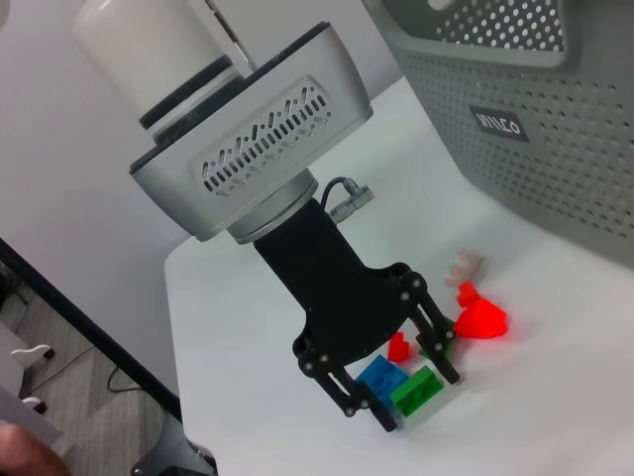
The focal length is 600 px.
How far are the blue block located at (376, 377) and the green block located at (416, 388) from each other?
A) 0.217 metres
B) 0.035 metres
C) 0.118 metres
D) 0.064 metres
B) 0.035 metres
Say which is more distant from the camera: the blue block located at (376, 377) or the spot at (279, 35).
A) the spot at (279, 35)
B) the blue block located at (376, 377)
A) the spot at (279, 35)
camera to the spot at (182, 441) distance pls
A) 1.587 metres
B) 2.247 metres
A) 1.587 metres
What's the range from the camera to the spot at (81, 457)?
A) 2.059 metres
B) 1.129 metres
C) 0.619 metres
A) 2.059 metres
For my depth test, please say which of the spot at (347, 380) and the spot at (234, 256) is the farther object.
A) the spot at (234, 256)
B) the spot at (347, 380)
A) the spot at (234, 256)
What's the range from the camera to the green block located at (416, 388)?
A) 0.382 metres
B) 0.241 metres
A) 0.382 metres
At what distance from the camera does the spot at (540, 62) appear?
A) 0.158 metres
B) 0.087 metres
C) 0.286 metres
C) 0.286 metres
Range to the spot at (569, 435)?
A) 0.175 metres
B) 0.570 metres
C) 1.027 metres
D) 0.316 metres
D) 0.316 metres
